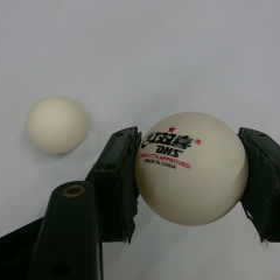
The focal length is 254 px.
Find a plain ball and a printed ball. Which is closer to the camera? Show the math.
Plain ball: pixel (57, 124), depth ~ 16.4 cm
Printed ball: pixel (192, 169), depth ~ 7.0 cm
Comparison: 7.0 < 16.4
Answer: printed ball
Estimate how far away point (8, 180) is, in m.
0.183
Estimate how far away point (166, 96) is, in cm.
21.2
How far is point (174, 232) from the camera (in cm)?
17.3
